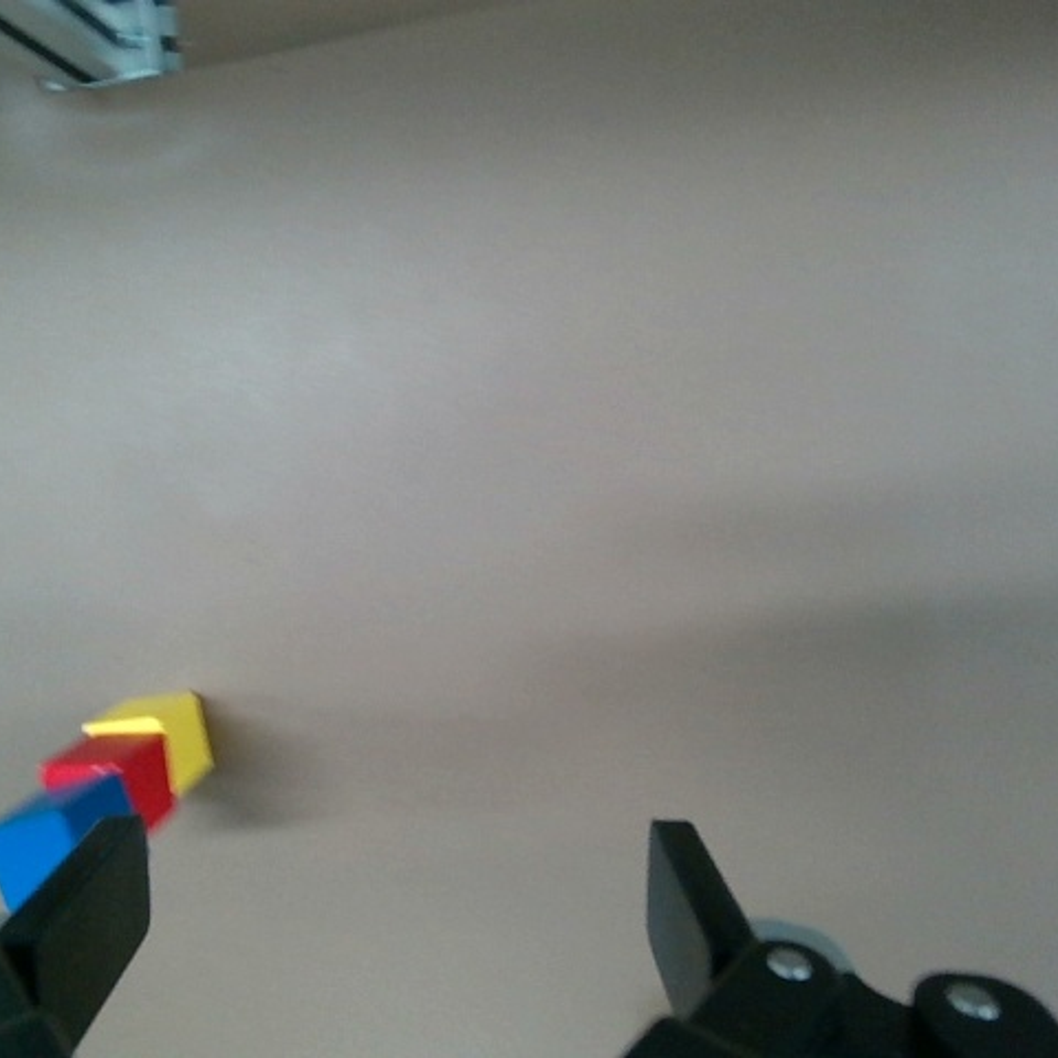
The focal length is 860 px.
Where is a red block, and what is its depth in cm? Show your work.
Position in the image: (133, 759)
Edges: (68, 748), (171, 788)
Size in the image = √((171 - 68)² + (788 - 748)²) = 110 px
Real size ≈ 5.9 cm
Depth = focal length · real size / size in the image = 860 · 5.9 / 110 = 46.1 cm
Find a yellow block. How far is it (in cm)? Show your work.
Position in the image: (162, 715)
Edges: (123, 701), (212, 763)
Size in the image = √((212 - 123)² + (763 - 701)²) = 108 px
Real size ≈ 6.7 cm
Depth = focal length · real size / size in the image = 860 · 6.7 / 108 = 53.4 cm
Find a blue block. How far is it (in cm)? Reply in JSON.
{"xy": [25, 847], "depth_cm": 39.4}
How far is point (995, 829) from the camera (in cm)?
47.7
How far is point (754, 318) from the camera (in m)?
0.456
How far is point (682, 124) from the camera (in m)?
0.447
